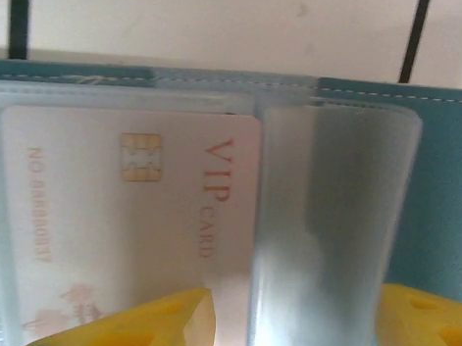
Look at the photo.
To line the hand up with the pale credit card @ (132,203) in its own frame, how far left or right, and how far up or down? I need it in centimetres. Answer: 3.9 centimetres left and 2.3 centimetres up.
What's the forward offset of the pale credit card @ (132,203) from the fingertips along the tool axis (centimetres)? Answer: 1.0 centimetres.
